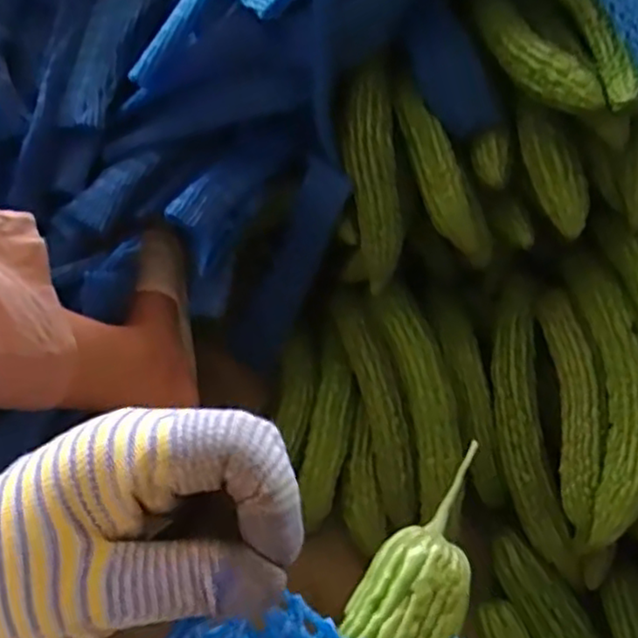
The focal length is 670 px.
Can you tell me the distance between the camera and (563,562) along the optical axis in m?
0.575

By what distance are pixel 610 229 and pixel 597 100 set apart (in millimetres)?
120

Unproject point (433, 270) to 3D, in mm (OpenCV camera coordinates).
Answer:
(118, -50, 691)

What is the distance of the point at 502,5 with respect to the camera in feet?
2.051

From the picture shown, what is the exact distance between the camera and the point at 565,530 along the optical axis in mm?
581

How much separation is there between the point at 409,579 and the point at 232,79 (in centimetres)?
51.1

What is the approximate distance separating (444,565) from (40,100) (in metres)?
0.608

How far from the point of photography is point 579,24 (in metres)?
0.581

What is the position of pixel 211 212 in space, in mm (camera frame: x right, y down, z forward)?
(-98, -96, 606)

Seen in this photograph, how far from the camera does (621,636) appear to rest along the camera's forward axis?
56.3 cm

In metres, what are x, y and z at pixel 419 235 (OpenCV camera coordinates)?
(0.100, -0.083, 0.668)

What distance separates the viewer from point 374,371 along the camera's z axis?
2.152ft

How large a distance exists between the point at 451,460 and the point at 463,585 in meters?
0.305

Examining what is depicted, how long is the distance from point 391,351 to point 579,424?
0.589ft

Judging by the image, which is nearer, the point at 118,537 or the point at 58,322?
the point at 118,537

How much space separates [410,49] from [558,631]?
0.553 meters

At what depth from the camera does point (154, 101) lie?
652mm

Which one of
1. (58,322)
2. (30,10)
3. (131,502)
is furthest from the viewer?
(30,10)

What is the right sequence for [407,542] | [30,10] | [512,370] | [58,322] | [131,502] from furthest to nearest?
1. [30,10]
2. [512,370]
3. [58,322]
4. [407,542]
5. [131,502]

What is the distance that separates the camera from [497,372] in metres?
0.630

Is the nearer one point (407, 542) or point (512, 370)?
point (407, 542)

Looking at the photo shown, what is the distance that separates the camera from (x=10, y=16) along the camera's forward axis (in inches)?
27.69

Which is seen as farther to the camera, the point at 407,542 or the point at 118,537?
the point at 407,542
